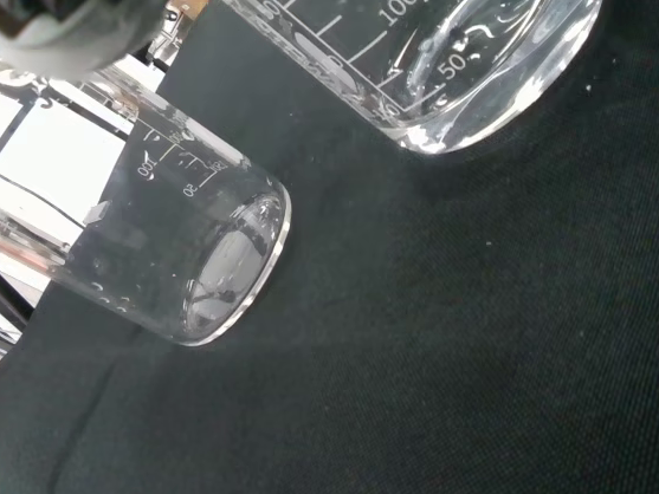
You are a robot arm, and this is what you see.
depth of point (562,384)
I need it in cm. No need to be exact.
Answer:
11 cm
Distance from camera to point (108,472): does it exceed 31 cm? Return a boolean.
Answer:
false
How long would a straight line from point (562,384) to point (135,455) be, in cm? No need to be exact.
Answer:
16 cm
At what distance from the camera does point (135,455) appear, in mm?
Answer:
226 mm
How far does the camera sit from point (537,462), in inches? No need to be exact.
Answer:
4 in
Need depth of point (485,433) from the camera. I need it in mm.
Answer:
120 mm
